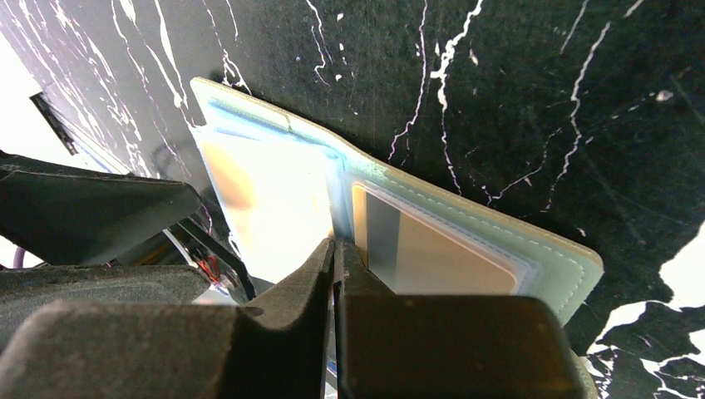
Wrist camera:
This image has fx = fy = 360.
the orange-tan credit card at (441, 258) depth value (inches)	4
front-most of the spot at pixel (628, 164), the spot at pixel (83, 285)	spot at pixel (628, 164)
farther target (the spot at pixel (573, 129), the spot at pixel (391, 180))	spot at pixel (391, 180)
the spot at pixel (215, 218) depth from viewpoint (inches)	10
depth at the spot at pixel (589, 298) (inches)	4
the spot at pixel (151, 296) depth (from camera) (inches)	5
